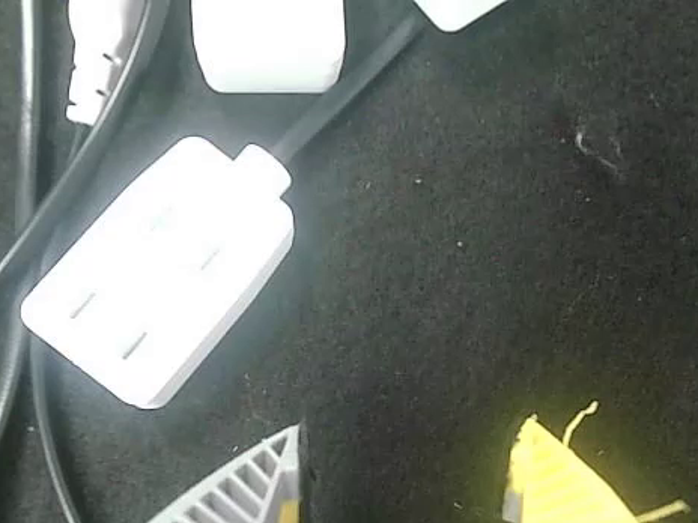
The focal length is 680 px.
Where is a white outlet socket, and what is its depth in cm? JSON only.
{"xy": [161, 287], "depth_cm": 13.2}
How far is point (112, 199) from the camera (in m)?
0.153
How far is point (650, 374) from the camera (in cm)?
16.5
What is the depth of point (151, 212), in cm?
13.3
